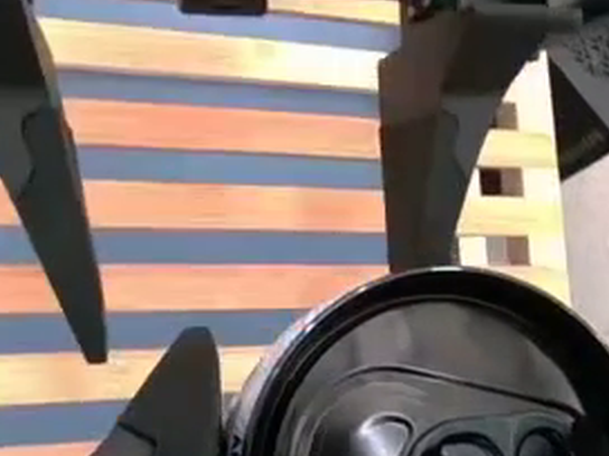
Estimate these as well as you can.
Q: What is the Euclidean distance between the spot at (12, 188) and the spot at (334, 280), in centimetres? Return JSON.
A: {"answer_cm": 12.2}
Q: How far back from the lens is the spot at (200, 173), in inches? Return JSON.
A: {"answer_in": 9.9}
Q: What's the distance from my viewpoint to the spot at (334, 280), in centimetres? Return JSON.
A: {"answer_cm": 24.6}
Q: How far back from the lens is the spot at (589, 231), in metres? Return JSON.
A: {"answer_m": 1.413}
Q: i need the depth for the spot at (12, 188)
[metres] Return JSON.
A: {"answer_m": 0.147}
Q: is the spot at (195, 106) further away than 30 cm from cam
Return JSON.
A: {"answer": false}
